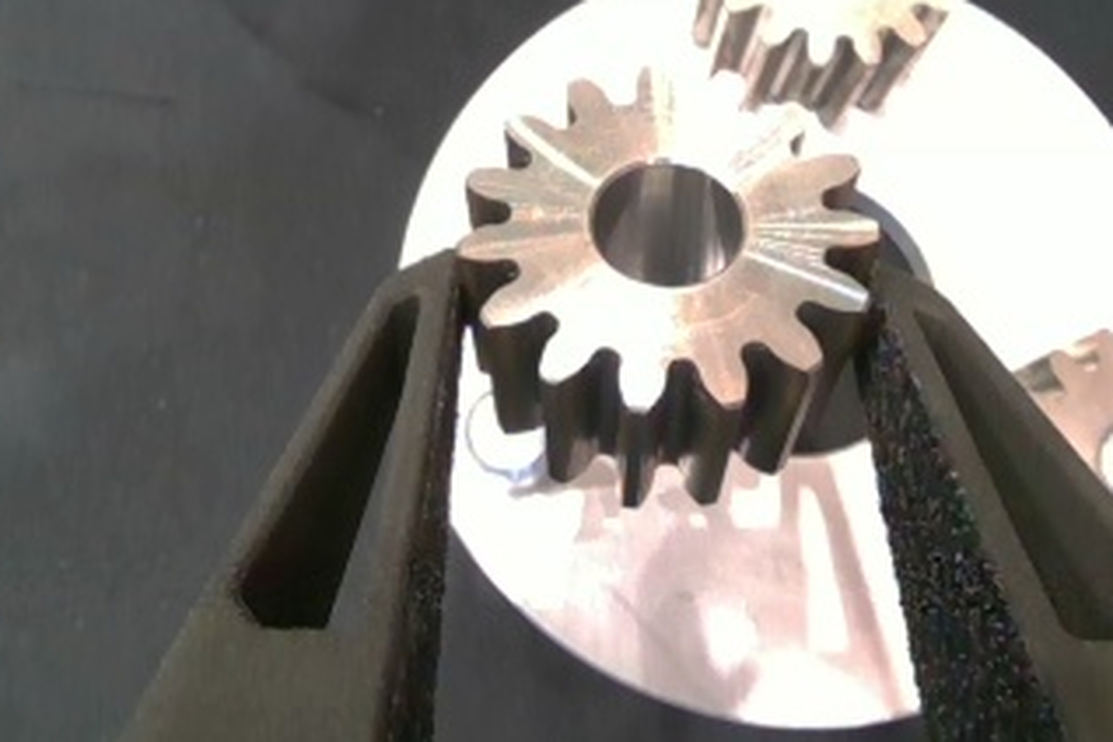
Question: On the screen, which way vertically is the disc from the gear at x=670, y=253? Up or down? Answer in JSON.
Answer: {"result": "down"}

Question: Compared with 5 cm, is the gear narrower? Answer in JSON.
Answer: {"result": true}

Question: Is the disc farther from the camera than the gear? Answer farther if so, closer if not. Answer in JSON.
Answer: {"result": "farther"}

